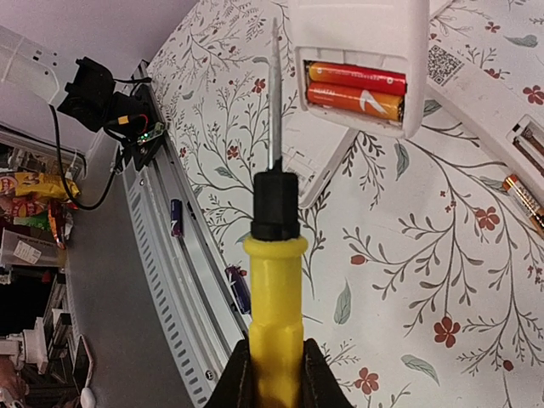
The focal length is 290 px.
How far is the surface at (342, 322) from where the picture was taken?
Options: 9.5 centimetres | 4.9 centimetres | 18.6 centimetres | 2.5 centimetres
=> 18.6 centimetres
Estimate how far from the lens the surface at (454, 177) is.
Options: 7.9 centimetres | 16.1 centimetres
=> 16.1 centimetres
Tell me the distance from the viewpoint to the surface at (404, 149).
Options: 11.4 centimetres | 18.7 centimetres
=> 18.7 centimetres
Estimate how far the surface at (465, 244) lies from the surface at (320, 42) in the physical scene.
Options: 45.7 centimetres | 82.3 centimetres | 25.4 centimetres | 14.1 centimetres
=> 14.1 centimetres
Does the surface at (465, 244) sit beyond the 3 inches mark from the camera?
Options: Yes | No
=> Yes
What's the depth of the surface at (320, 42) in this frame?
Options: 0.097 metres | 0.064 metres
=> 0.097 metres
